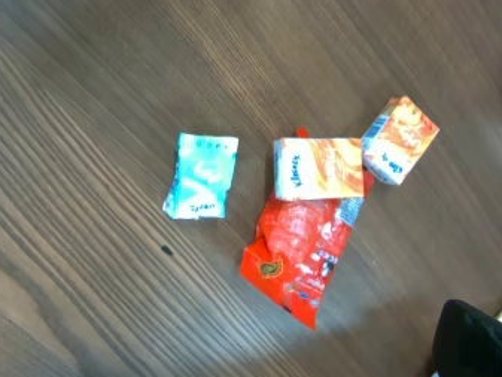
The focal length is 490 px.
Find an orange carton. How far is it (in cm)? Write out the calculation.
Position in the image: (399, 134)
Edge pixels: (372, 172), (419, 109)
Apparent size = sqrt((419 - 372)^2 + (172 - 109)^2) = 79 px
True size ≈ 7.6 cm
Distance = focal length * true size / apparent size = 490 * 7.6 / 79 = 47.1 cm
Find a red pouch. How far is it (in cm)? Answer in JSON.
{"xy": [291, 257], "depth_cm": 43.2}
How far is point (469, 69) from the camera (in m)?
0.525
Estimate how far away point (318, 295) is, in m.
0.449
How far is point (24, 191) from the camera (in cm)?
38.7
